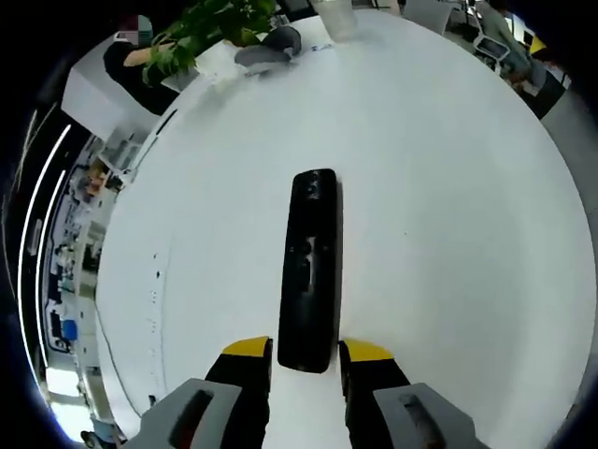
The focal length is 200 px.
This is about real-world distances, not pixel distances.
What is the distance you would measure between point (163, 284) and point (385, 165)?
11.30 inches

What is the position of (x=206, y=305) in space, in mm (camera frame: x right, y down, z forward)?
(-101, 63, 169)

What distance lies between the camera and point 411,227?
0.129m

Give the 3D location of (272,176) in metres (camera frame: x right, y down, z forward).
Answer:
(-0.037, -0.064, 0.187)

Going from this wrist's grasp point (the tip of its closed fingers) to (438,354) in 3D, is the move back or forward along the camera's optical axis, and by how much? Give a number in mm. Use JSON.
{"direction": "back", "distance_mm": 28}

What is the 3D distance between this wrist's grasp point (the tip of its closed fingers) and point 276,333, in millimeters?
34

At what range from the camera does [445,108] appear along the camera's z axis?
0.145 metres

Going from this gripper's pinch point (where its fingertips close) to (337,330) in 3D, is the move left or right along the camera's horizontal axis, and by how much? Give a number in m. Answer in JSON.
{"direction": "right", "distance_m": 0.022}

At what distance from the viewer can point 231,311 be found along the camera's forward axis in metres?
0.158

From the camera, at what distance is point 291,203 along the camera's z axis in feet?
0.505

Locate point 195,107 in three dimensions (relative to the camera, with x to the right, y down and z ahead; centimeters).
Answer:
(-30.9, -36.5, 37.9)

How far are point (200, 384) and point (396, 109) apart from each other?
26.4 centimetres

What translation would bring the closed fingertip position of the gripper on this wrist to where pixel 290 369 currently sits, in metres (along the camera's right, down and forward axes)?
(-0.012, 0.046, 0.003)

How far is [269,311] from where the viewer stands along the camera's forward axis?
0.147 meters

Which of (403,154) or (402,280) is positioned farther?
(403,154)

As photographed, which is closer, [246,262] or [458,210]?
[458,210]

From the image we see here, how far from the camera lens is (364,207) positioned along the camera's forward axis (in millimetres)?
146

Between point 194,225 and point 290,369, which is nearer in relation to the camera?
point 290,369

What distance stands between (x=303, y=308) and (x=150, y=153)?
2.068 feet

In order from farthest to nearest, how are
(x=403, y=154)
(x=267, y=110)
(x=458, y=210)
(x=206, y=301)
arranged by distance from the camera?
(x=267, y=110)
(x=206, y=301)
(x=403, y=154)
(x=458, y=210)

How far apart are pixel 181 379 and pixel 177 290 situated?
11.2cm

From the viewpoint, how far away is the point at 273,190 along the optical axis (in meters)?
0.180

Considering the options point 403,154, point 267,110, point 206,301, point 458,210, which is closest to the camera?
point 458,210

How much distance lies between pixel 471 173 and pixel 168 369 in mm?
394

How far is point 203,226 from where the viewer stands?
0.201m

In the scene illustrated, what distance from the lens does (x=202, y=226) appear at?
0.202m

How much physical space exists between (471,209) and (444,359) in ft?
0.373
